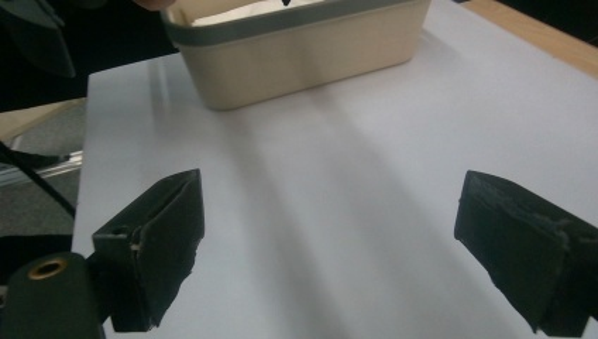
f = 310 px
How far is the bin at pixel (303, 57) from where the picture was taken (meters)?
approx. 0.287 m
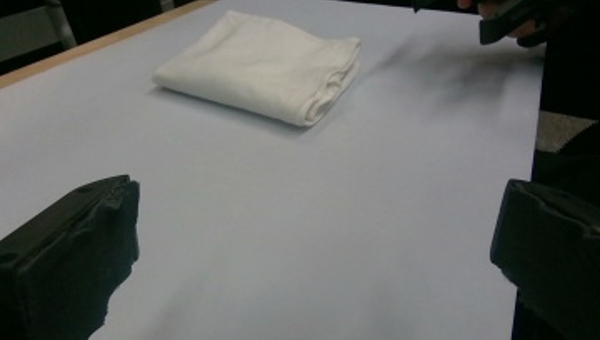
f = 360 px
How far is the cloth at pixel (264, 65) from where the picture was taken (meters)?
approx. 0.339 m
